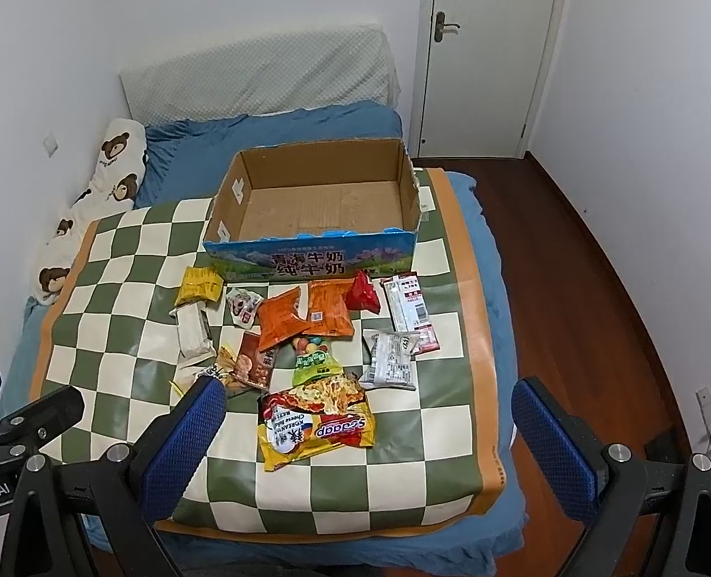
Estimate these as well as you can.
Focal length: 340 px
> Depth of the white door at (493, 24) from the viewer?
1.207 m.
> Need to know the nearer one: the spot at (493, 38) or the spot at (170, 292).
The spot at (170, 292).
> Tell me how far into the scene the spot at (150, 233) sits, measured from the camera.
0.557 m.
> How much further away from here is the spot at (582, 60) than the spot at (254, 343)?
0.680 m.
> depth from camera for the spot at (556, 339)
1.191 m.
